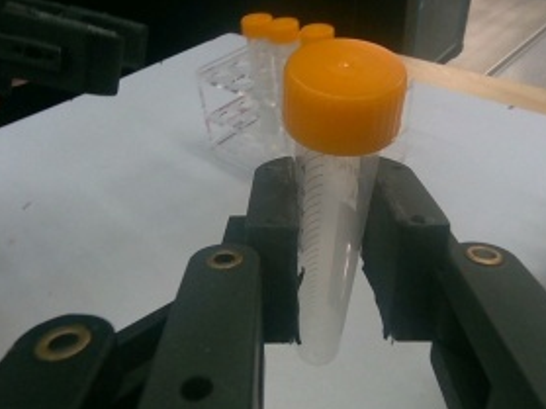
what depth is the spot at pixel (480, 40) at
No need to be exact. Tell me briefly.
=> The spot at pixel (480, 40) appears at a camera distance of 2258 millimeters.
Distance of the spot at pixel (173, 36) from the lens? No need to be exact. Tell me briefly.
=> The spot at pixel (173, 36) sits 963 millimeters from the camera.
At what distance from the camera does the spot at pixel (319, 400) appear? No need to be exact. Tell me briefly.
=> The spot at pixel (319, 400) is at a depth of 211 millimeters.
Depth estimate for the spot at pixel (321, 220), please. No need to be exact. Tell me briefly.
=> In camera coordinates, the spot at pixel (321, 220) has a depth of 82 millimeters.
